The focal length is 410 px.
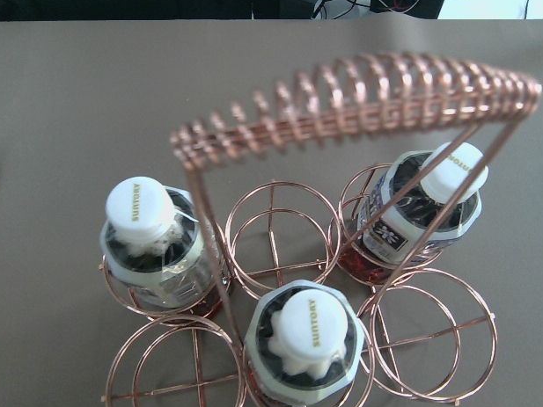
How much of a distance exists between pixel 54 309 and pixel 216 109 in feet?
0.882

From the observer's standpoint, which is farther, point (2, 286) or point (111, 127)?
point (111, 127)

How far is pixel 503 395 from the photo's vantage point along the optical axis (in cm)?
36.7

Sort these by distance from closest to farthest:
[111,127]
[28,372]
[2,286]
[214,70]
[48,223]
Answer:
[28,372]
[2,286]
[48,223]
[111,127]
[214,70]

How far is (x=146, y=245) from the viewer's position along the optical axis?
0.708ft

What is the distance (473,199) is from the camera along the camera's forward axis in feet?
0.798

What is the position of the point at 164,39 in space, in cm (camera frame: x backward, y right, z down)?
(-51.7, -13.5, -20.7)

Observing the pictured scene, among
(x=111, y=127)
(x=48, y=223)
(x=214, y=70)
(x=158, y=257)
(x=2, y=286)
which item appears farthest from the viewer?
(x=214, y=70)

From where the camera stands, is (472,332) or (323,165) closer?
(472,332)

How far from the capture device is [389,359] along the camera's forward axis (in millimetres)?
377

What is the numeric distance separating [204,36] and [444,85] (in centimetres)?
48.0

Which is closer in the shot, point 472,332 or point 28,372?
point 28,372

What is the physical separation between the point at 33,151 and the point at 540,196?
560 millimetres

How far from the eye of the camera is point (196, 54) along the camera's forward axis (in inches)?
20.06

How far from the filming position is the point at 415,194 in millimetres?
236

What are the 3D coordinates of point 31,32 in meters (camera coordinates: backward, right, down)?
(-0.513, -0.300, -0.213)

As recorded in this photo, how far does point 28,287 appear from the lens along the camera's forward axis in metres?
0.388

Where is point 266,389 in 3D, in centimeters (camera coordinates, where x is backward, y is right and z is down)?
(-22.4, -0.3, 10.3)

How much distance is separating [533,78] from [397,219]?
1.338ft

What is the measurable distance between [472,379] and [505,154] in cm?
25.4

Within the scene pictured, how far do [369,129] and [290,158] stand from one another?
361 millimetres

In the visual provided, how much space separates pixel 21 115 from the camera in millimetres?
465

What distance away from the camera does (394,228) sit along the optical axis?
0.253 meters
